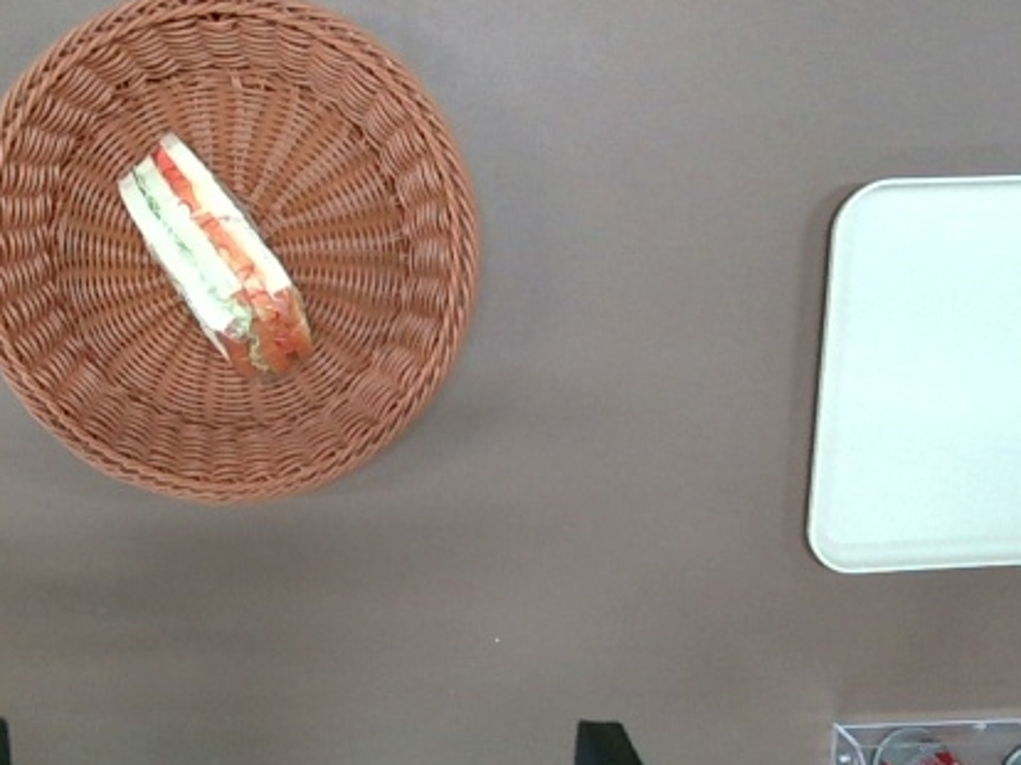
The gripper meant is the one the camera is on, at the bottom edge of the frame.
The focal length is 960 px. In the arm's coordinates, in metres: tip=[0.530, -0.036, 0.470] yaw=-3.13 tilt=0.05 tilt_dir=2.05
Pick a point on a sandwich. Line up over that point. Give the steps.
Sandwich: at (218, 250)
Where the gripper would land: (331, 362)
Gap right in the image ~ -0.056 m
Gap up in the image ~ 0.074 m
Image right, in the arm's axes = (cos(yaw), sin(yaw)) = (cos(-3.13), sin(-3.13)) = (-1.000, -0.012)
Image up, in the arm's axes = (-sin(yaw), cos(yaw)) = (0.012, -1.000)
Move = gap right * image right + gap up * image up = -0.056 * (-1.000, -0.012) + 0.074 * (0.012, -1.000) = (0.057, -0.073) m
New position = tip + move = (0.530, -0.036) + (0.057, -0.073) = (0.587, -0.109) m
Distance to move = sqrt(0.057**2 + (-0.073)**2) = 0.093 m
Lined up already (within 0.02 m)? 0.093 >= 0.02, so no
